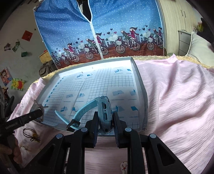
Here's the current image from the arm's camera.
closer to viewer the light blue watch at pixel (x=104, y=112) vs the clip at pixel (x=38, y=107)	The light blue watch
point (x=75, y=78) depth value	29.7 cm
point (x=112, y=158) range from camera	10.1 cm
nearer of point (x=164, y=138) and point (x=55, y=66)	Point (x=164, y=138)
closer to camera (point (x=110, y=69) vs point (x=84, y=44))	Point (x=110, y=69)
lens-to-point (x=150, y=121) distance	12.8 cm
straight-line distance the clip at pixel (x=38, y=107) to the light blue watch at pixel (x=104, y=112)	16.6 cm
